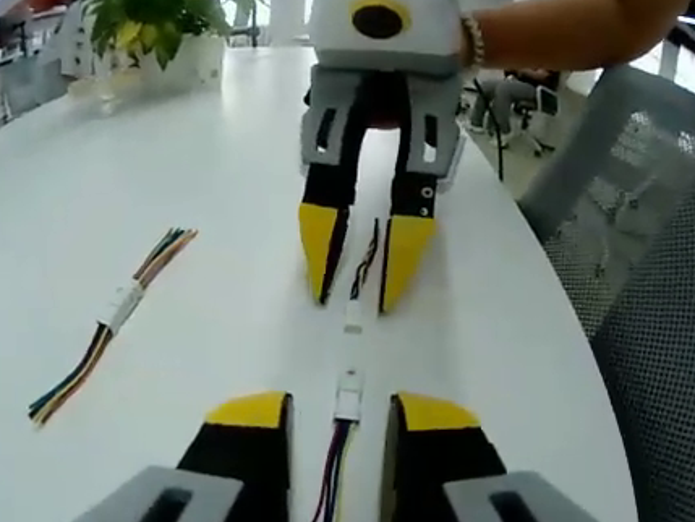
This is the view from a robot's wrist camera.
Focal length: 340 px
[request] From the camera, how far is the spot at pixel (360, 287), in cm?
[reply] ~19.2 centimeters
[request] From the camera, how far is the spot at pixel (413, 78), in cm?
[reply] ~16.8 centimeters
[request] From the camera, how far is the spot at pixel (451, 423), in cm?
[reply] ~9.0 centimeters
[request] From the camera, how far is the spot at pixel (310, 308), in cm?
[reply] ~17.7 centimeters
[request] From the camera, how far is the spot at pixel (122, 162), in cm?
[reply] ~31.1 centimeters
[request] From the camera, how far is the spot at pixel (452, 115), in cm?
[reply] ~16.6 centimeters
